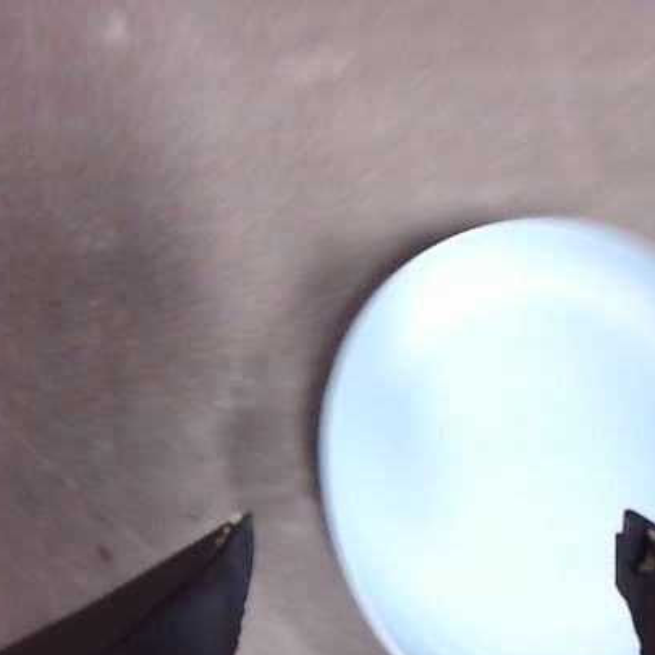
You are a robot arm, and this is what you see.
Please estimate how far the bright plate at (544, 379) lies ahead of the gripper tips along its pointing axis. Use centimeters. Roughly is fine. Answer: 18 centimeters in the pointing direction.
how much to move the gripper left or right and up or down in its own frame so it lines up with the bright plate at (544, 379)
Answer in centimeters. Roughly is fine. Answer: Move the gripper 5 centimeters right and 3 centimeters down.
